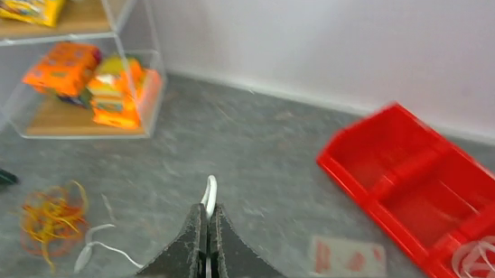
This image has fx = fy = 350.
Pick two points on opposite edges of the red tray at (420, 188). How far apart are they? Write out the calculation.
Physical span ~ 18.0 cm
Edge pixels: (405, 251), (488, 170)
Span in the image = sqrt((488 - 405)**2 + (251 - 170)**2) = 116 px
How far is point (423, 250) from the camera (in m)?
0.51
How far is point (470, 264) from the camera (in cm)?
51.8
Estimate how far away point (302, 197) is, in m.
0.64
